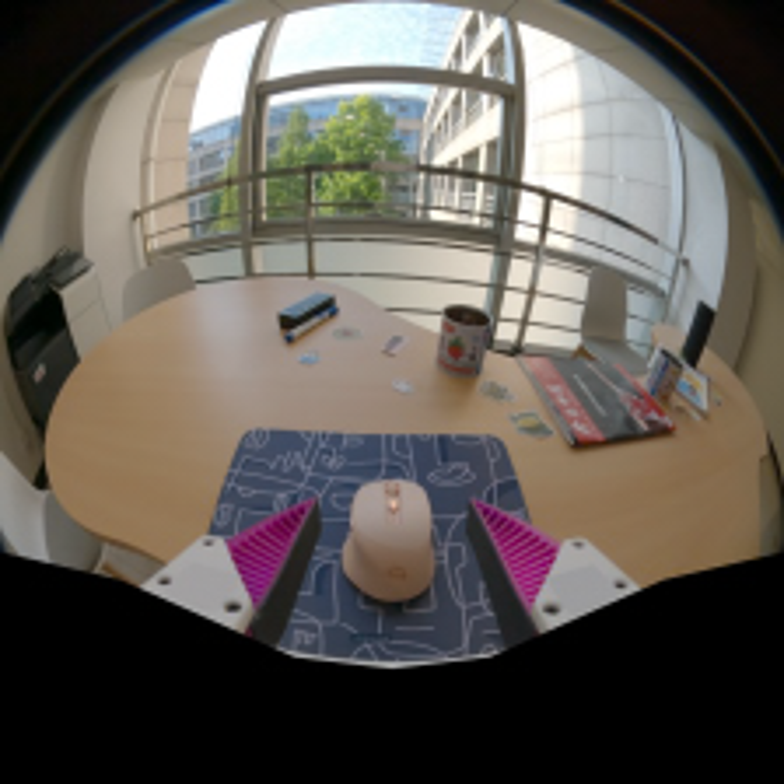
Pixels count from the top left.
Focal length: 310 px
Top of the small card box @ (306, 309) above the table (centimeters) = 3.5
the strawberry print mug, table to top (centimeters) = 8.3
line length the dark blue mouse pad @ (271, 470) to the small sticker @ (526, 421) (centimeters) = 31.0
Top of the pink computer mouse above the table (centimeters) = 4.2
